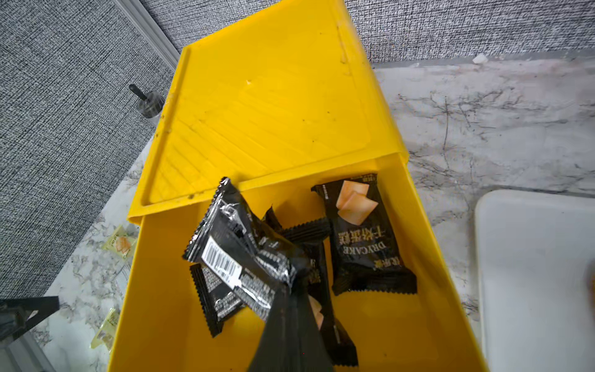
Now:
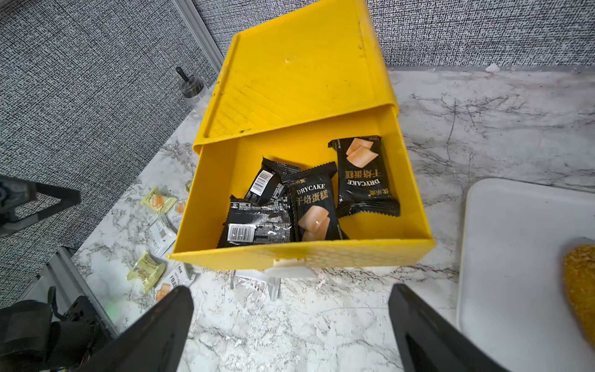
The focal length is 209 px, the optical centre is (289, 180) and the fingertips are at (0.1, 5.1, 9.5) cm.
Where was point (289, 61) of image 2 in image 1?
[252, 83]
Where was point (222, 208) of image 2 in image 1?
[182, 288]
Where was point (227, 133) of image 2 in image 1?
[173, 198]
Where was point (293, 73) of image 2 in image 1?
[258, 100]
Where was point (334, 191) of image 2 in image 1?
[327, 262]
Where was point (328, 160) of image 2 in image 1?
[314, 216]
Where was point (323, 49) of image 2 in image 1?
[295, 64]
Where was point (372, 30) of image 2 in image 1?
[355, 36]
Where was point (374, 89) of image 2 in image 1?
[370, 128]
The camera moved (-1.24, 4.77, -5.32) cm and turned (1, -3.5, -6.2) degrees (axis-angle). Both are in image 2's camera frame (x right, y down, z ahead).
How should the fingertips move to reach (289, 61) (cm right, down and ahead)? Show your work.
Match in image 1: (252, 83)
Lens distortion: small, but non-square pixels can throw off triangulation
Estimated depth ≈ 23.2 cm
Right of the camera ≈ 0.1 cm
Down from the camera ≈ -12.3 cm
From the fingertips = (right, down, depth) - fingertips = (0.1, -12.3, 23.2) - (0.1, 5.1, 9.5) = (0.0, -17.4, 13.7) cm
Would closing now pinch that exact spot? no
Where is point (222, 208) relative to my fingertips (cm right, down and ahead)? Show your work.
Match in image 1: (182, 288)
Lens distortion: small
With the camera's turn undone = (182, 288) rotated by (-1, 3.5, 6.2) degrees = (186, 278)
Shift in y = 278 - 208 = 70 px
Pixels from centre = 278 - 180 = 98 px
Depth = (focal length · move down - pixels from centre · move ahead) / shift = (209 · 4.77 - 98 · (-5.32)) / 70 = (996.93 - (-521.36)) / 70 = 1518.29 / 70 = 21.7 cm
Right of the camera ≈ -7.0 cm
Down from the camera ≈ 2.7 cm
From the fingertips = (right, down, depth) - fingertips = (-7.0, 2.7, 21.7) - (0.1, 5.1, 9.5) = (-7.1, -2.4, 12.2) cm
Would closing now pinch that exact spot? no
